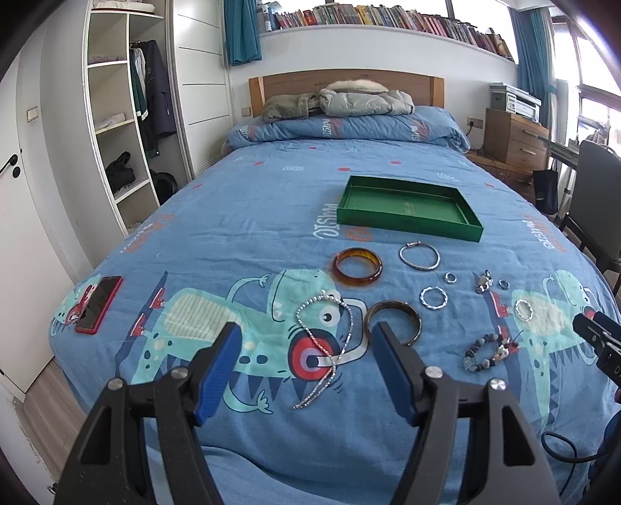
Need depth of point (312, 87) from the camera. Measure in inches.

59 in.

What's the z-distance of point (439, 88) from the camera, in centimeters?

128 cm.

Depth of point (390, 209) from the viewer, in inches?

20 in.

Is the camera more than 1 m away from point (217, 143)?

Yep.

